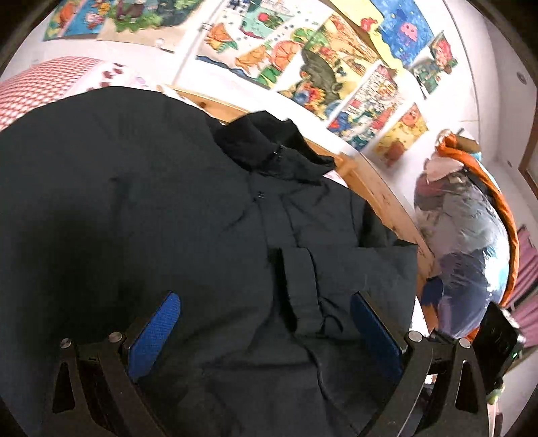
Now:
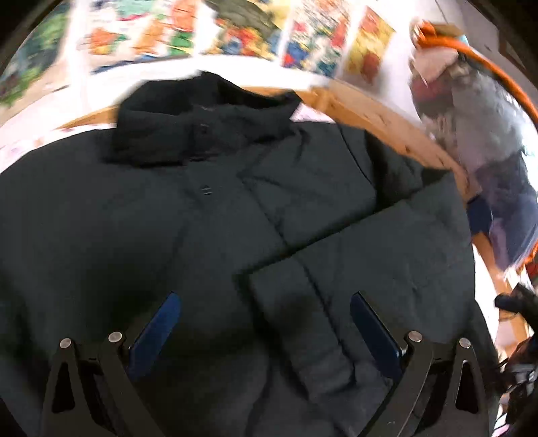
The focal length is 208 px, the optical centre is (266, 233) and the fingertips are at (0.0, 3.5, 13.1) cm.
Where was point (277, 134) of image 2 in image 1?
[311, 181]
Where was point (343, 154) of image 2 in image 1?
[346, 210]
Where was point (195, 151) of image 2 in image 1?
[264, 167]
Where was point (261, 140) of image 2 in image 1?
[300, 180]
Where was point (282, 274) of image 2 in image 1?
[299, 254]
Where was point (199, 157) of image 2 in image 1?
[263, 172]
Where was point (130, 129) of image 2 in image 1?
[244, 134]
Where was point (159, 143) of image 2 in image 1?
[252, 152]
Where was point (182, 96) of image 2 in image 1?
[271, 129]
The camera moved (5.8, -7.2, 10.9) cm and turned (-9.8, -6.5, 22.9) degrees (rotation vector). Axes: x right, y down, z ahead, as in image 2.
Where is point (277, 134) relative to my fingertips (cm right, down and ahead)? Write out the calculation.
Match in image 1: (311, 181)
Lens distortion: small
With the camera's turn undone = (311, 181) rotated by (9.8, 6.5, -22.9) degrees = (306, 120)
Disparity in x = 306 − 277 = 29 px
Pixels from centre = 306 − 266 = 40 px
Depth = (focal length × move right − pixels from centre × move ahead) ÷ disparity = (208 × 5.8 − 40 × 10.9) ÷ 29 = (1206.4 − 436) ÷ 29 = 770.4 ÷ 29 = 26.6 cm
Right of the camera ≈ 1.6 cm
Down from the camera ≈ -13.7 cm
Offset = (right, down, depth) − fingertips = (1.6, -13.7, 26.6) − (0.0, 3.5, 13.1) = (1.6, -17.2, 13.5) cm
Between the fingers? no
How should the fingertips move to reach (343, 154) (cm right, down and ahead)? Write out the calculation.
Match in image 1: (346, 210)
Lens distortion: too large to triangulate
Estimated depth ≈ 26.6 cm
Right of the camera ≈ 10.9 cm
Down from the camera ≈ -11.2 cm
Offset = (right, down, depth) − fingertips = (10.9, -11.2, 26.6) − (0.0, 3.5, 13.1) = (10.9, -14.7, 13.5) cm
Between the fingers? no
